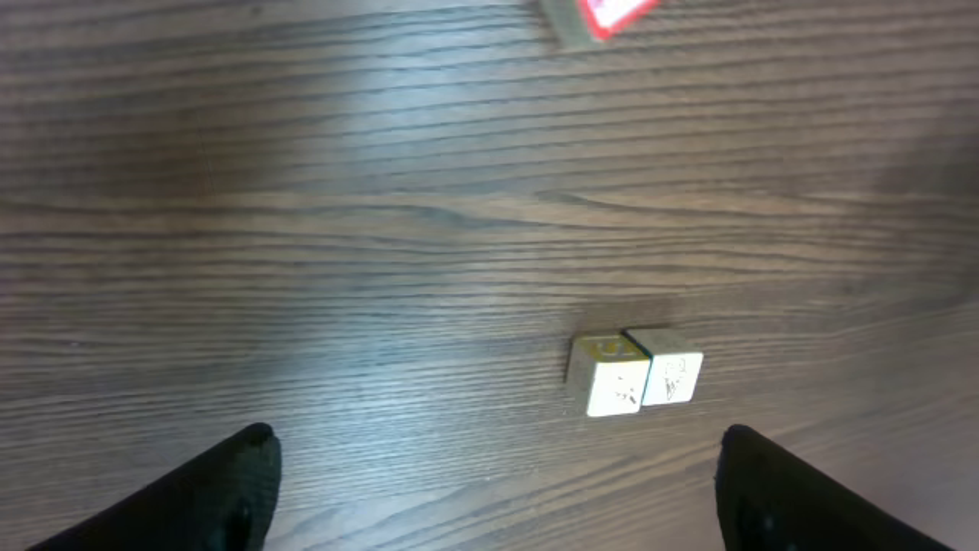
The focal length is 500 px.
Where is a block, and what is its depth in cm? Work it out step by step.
Pixel: (609, 361)
Edge pixels: (608, 334), (608, 415)
Apparent size = 415 - 334 = 81 px
Actual size ≈ 4.2 cm
Distance = focal length * actual size / apparent size = 500 * 4.2 / 81 = 25.9 cm
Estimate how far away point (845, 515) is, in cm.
6.3
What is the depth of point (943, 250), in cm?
32.5
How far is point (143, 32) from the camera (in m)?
0.17
